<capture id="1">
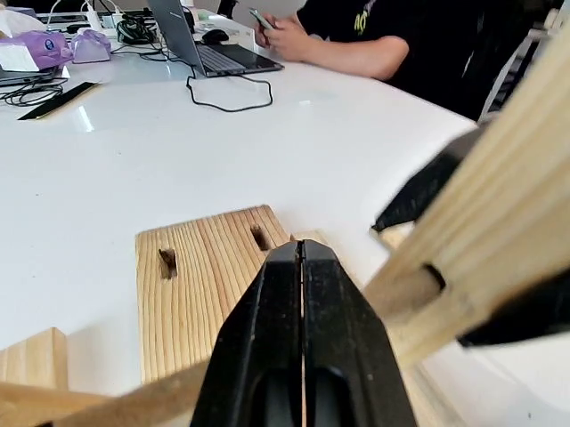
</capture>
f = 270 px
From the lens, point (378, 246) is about 11.8 inches away.
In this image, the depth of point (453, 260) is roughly 3.4 inches.
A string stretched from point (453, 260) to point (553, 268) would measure 0.9 inches.
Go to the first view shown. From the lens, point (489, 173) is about 2.8 inches away.
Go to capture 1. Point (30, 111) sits 19.3 inches from the camera.
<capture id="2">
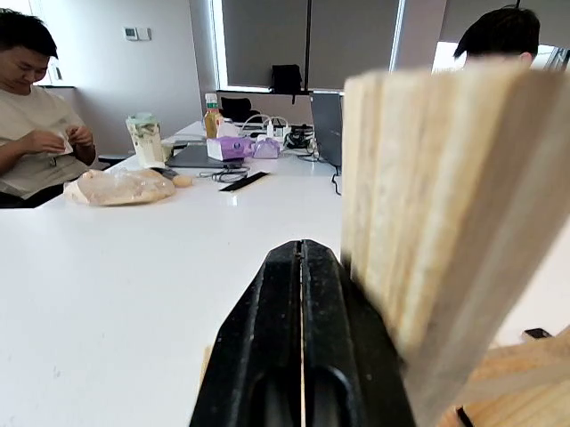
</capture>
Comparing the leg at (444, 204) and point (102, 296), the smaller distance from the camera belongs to the leg at (444, 204).
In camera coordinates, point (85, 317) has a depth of 11.5 inches.
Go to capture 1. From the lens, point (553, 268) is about 2.7 inches away.
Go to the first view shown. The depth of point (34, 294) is 9.0 inches.
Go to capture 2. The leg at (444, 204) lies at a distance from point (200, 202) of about 23.5 inches.
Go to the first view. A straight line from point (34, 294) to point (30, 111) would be 18.1 inches long.
